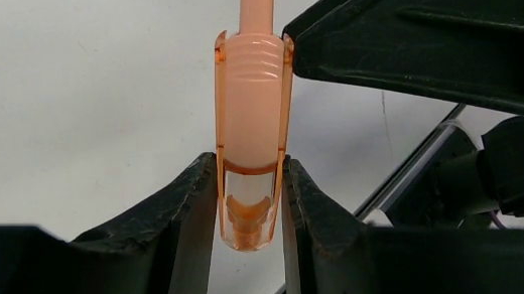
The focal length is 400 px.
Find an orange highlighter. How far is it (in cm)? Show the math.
Location: (255, 57)
Edge pixels: (216, 90), (290, 90)
Size in the image = 290 - 216 = 74 px
Physical size: about 2.6 cm
Distance from the camera = focal length * physical size / size in the image = 400 * 2.6 / 74 = 14.1 cm
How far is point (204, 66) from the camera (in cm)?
35.5
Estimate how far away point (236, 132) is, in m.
0.141
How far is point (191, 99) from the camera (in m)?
0.337
